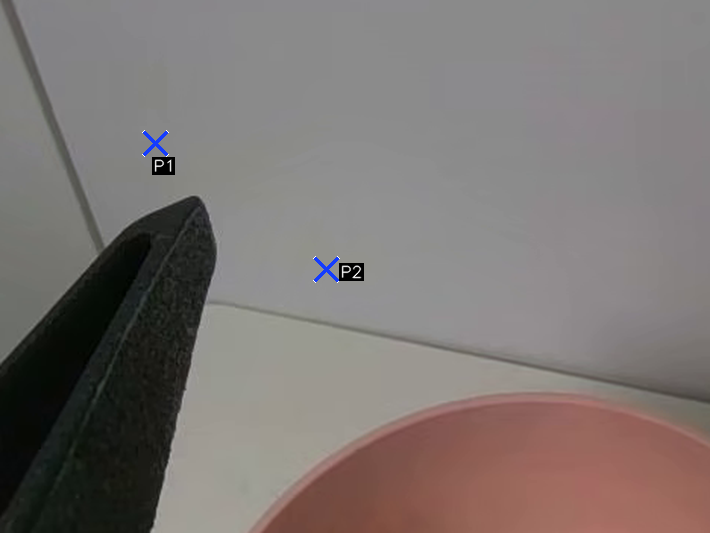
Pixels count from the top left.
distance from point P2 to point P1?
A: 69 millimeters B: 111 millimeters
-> A: 69 millimeters
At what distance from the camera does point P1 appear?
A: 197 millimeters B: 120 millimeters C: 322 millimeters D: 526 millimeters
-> C: 322 millimeters
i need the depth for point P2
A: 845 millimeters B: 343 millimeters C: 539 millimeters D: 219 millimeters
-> B: 343 millimeters
